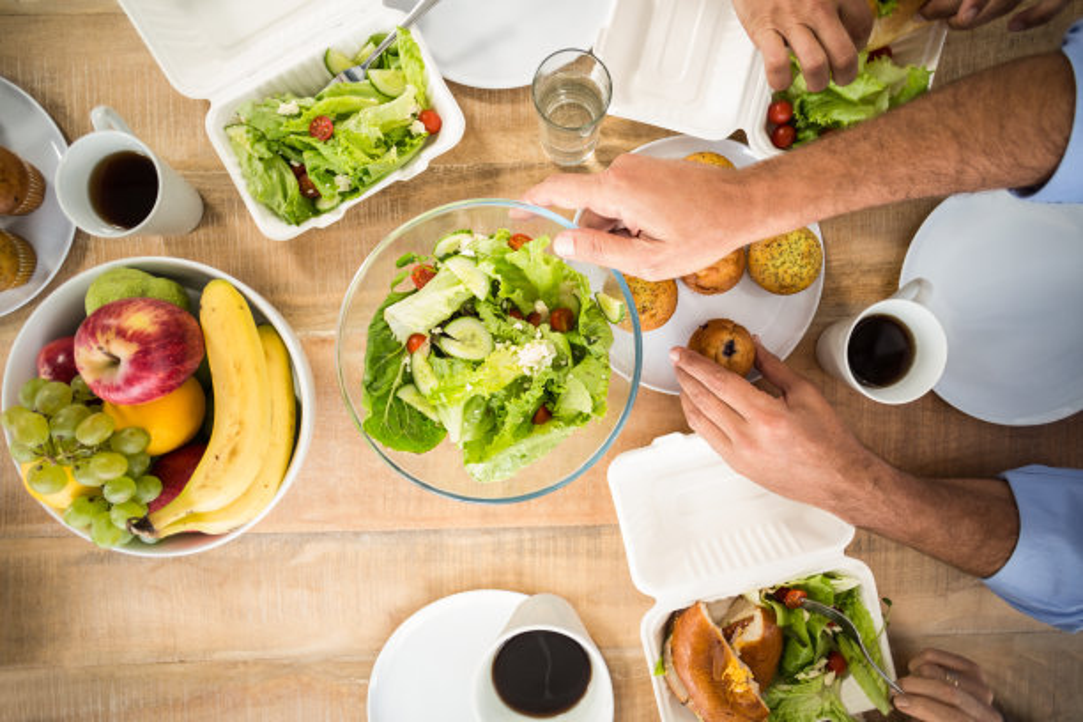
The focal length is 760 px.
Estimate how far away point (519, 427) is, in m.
0.587
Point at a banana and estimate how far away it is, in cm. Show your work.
Location: (229, 411)
Endpoints: (207, 510), (243, 298)
Size in the image = √((243 - 207)² + (510 - 298)²) = 215 px
Real size ≈ 16.1 cm
Distance from the camera = focal length × real size / size in the image = 760 × 16.1 / 215 = 56.9 cm
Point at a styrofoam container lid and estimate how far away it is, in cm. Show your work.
Location: (710, 522)
Endpoints: (613, 496), (843, 556)
Size in the image = √((843 - 613)² + (556 - 496)²) = 238 px
Real size ≈ 20.6 cm
Distance from the camera = focal length × real size / size in the image = 760 × 20.6 / 238 = 65.8 cm
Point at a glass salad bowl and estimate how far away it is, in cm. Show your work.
Location: (404, 368)
Endpoints: (372, 252), (595, 460)
Size in the image = √((595 - 372)² + (460 - 252)²) = 305 px
Real size ≈ 25.4 cm
Distance from the camera = focal length × real size / size in the image = 760 × 25.4 / 305 = 63.3 cm
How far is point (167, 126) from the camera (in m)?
0.682
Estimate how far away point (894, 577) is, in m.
0.710
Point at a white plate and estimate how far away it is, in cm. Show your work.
Location: (728, 305)
Endpoints: (678, 391), (728, 140)
Size in the image = √((728 - 678)² + (391 - 140)²) = 256 px
Real size ≈ 22.5 cm
Distance from the camera = focal length × real size / size in the image = 760 × 22.5 / 256 = 66.8 cm
